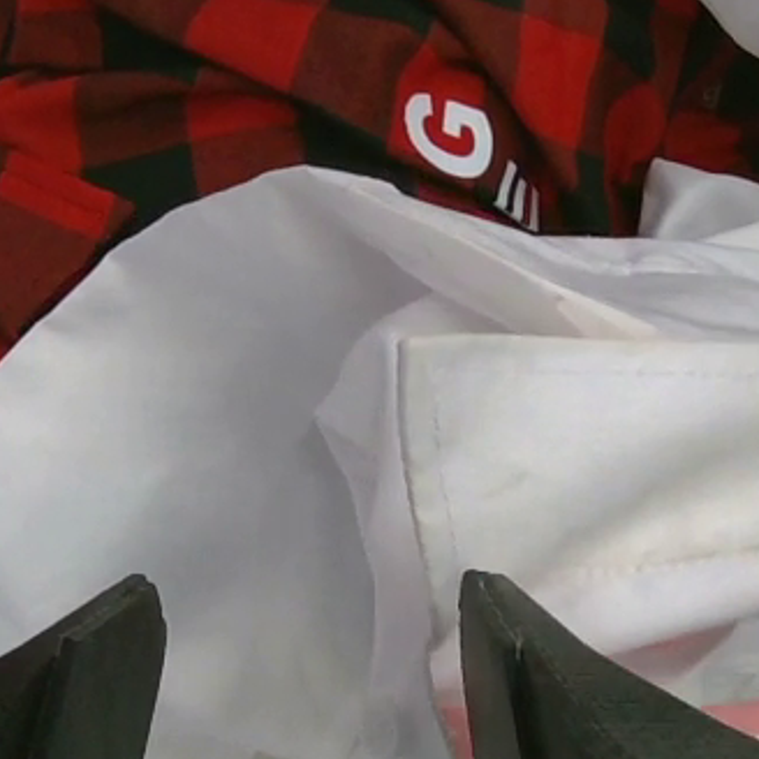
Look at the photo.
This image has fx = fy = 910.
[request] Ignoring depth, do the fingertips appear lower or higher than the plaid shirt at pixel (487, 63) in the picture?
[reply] Lower.
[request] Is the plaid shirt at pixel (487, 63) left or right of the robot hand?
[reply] Right.
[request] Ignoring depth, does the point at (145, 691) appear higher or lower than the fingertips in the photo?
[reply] Lower.
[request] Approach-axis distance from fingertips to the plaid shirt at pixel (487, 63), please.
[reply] 0.227 meters.
